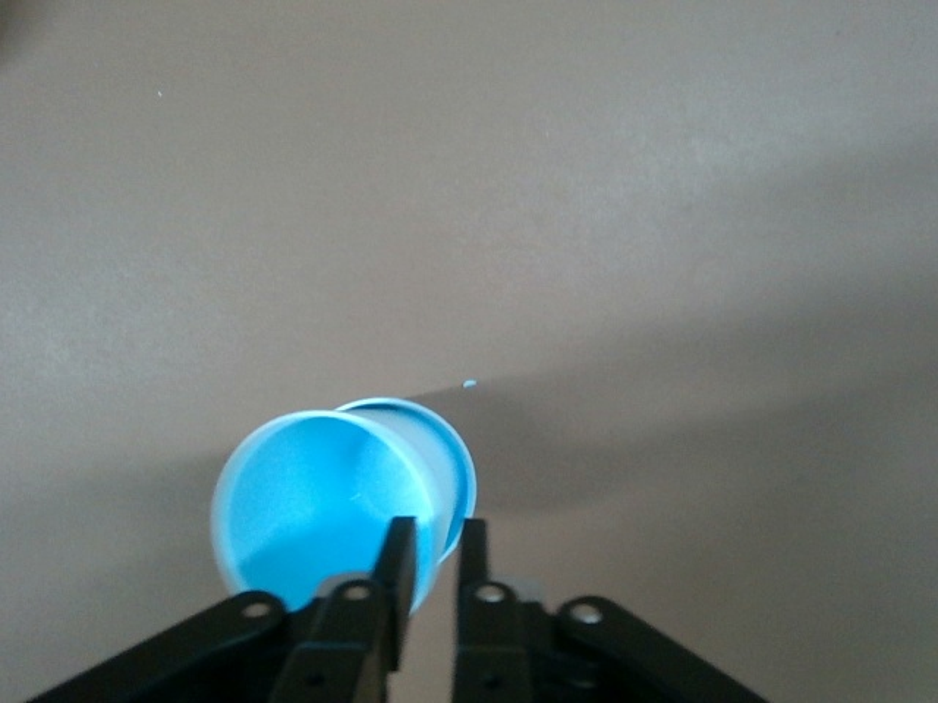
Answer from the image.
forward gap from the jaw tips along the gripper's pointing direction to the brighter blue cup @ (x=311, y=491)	6.4 cm
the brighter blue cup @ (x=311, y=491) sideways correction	left: 5.5 cm
